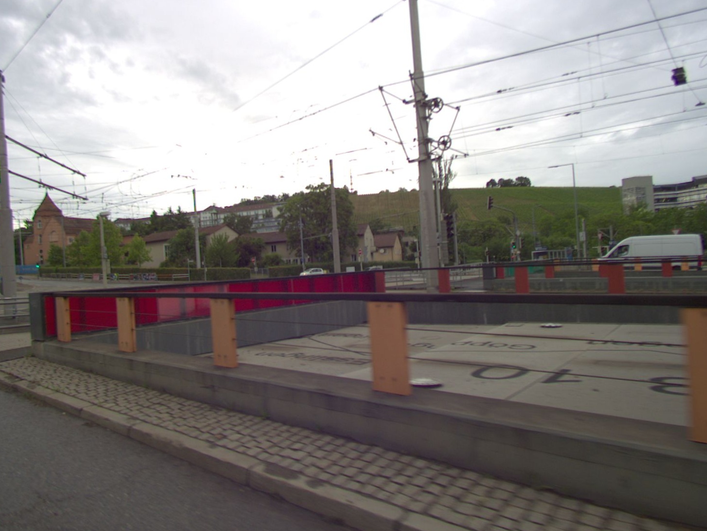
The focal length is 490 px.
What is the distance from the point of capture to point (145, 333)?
8.54 metres

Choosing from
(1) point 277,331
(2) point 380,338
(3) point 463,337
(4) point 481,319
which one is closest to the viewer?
(3) point 463,337

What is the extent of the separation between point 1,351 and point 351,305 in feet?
27.1

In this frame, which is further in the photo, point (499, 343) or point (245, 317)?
point (245, 317)

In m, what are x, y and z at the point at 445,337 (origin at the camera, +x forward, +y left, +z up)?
(9.66, -1.78, -1.37)

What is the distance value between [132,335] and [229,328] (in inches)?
86.1

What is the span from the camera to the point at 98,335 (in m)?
7.87

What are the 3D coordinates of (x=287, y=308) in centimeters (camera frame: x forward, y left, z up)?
(1159, 159, -100)

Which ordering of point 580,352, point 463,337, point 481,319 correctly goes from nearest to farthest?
point 580,352 < point 463,337 < point 481,319

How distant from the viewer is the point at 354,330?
11.6 m

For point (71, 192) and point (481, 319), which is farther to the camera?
point (71, 192)

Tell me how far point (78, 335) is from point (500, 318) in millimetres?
9312

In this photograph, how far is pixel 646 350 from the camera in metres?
6.76

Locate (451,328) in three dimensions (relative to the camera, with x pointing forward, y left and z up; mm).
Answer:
(11110, -2189, -1370)

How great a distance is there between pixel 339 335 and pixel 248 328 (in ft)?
6.65

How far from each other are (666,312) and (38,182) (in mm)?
23910

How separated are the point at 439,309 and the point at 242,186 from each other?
15087 millimetres

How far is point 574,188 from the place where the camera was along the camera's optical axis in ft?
167

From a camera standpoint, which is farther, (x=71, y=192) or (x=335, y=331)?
(x=71, y=192)

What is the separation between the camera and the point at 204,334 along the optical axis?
9613 millimetres

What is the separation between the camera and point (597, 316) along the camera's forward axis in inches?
435

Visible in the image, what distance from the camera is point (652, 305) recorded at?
1047 cm

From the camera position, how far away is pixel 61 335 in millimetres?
7270
